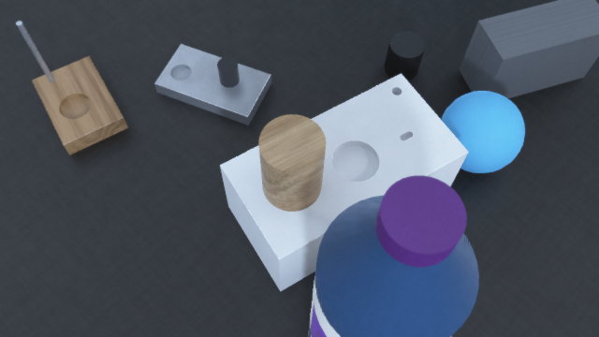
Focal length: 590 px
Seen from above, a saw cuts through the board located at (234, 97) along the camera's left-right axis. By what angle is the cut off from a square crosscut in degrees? 69 deg
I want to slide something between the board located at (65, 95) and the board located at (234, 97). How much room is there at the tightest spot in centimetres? 3 cm
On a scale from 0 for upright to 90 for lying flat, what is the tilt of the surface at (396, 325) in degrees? 31 deg
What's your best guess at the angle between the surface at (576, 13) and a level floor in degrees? 0 deg
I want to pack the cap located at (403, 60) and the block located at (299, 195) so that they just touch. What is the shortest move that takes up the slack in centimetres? 4 cm
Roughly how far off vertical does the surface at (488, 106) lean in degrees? 82 deg
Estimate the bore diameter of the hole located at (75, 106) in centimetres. 2 cm
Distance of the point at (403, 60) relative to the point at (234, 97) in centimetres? 13 cm
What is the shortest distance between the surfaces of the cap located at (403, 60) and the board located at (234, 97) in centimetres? 9 cm
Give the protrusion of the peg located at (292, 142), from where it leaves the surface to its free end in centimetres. 5 cm
